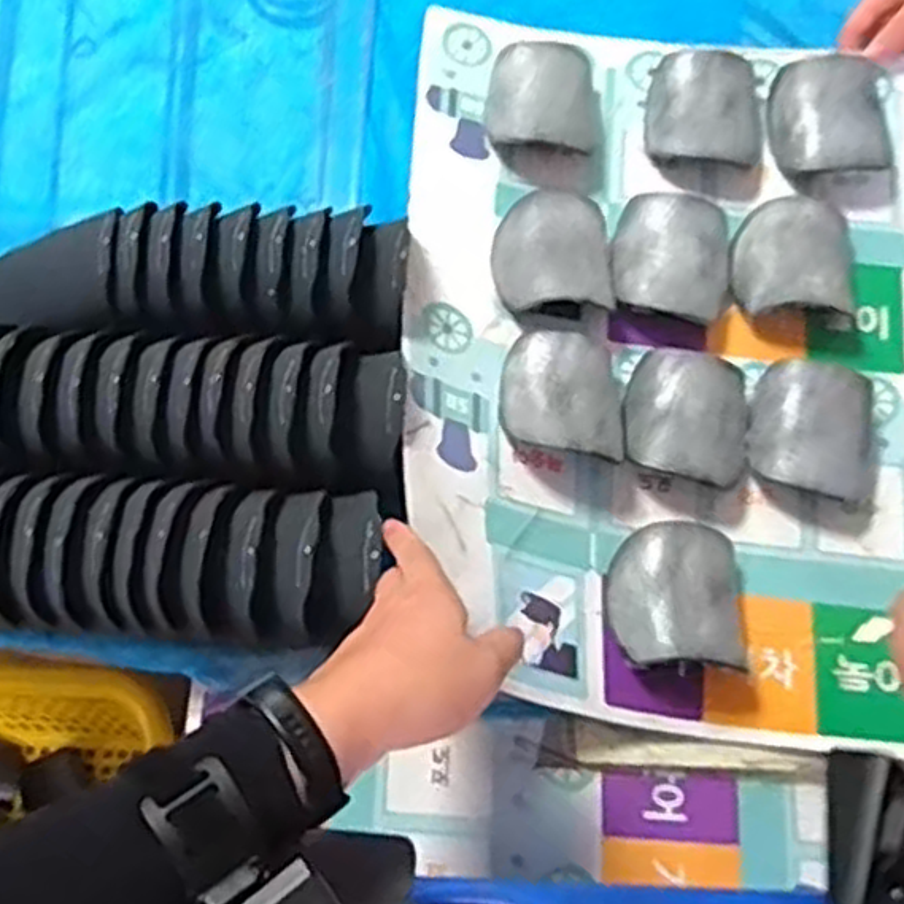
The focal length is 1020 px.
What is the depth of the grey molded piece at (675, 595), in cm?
64.7
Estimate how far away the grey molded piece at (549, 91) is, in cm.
76.7
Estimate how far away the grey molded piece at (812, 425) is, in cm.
69.6
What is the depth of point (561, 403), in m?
0.657
